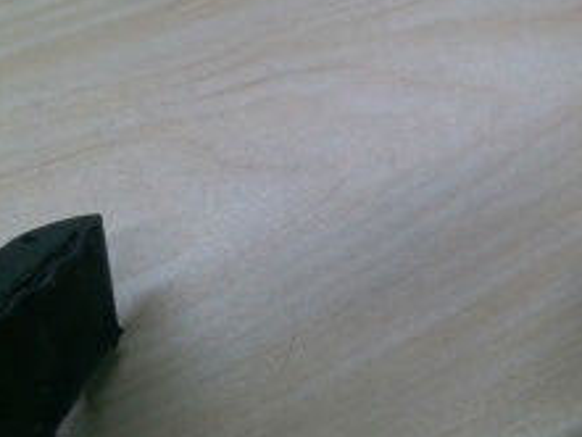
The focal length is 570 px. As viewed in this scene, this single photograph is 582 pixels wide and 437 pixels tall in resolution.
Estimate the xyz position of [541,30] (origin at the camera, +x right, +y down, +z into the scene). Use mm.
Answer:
(57, -43, 126)

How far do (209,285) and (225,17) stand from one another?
0.064 meters

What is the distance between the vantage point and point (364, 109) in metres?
0.120

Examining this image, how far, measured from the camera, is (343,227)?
0.359ft

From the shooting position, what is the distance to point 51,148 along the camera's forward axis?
0.121m

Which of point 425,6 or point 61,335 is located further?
point 425,6

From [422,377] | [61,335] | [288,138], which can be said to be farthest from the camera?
[288,138]

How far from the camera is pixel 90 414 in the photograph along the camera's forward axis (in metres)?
0.099

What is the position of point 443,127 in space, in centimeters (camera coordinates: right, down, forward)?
(3.2, -1.9, 11.7)

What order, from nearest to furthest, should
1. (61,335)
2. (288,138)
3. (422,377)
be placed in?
1. (61,335)
2. (422,377)
3. (288,138)

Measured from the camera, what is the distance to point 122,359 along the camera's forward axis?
0.336 ft

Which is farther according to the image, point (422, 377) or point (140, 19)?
point (140, 19)

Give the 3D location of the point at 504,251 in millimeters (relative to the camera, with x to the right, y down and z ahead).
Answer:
(40, 6, 105)

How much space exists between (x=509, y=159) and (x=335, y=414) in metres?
0.061

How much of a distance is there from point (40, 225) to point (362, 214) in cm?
6.1

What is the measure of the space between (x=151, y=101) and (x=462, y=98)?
6.6cm

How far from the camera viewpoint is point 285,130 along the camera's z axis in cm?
11.9

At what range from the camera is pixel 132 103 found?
12.4 centimetres

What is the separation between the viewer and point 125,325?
0.105 metres

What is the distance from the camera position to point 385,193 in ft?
0.366

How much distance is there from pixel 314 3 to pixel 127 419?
0.096 metres

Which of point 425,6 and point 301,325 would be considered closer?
point 301,325

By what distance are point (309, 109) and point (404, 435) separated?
0.218 ft
